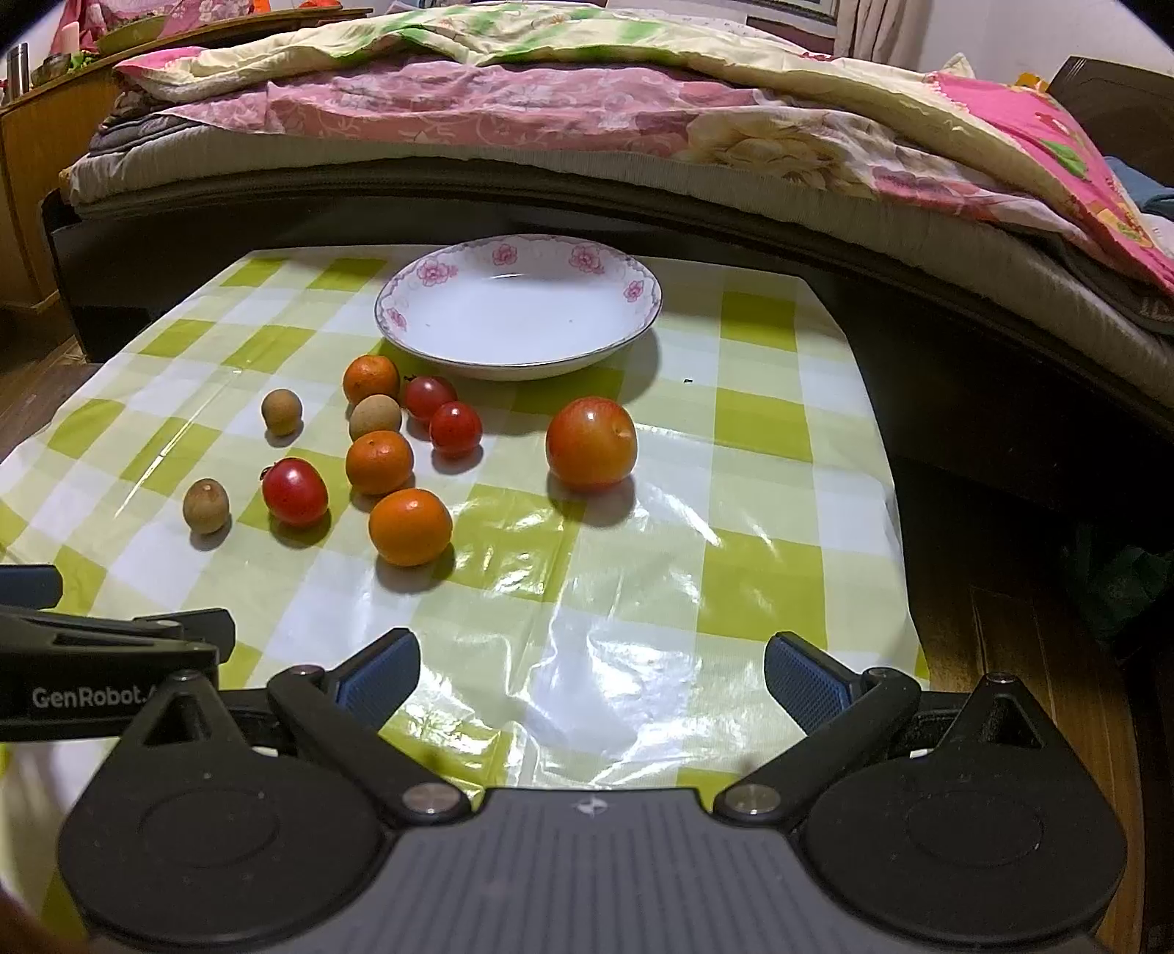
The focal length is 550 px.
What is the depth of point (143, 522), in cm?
22.4
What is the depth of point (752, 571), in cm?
23.5
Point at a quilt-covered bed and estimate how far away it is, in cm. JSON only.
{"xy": [587, 124], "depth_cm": 31.9}
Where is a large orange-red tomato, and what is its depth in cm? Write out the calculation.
Location: (591, 444)
Opposite edges: (584, 398), (598, 491)
Size in the image = sqrt((598 - 584)^2 + (491 - 398)^2) = 94 px
True size ≈ 4.2 cm
Distance from the camera = focal length * true size / size in the image = 550 * 4.2 / 94 = 24.6 cm
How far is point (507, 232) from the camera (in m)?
0.41
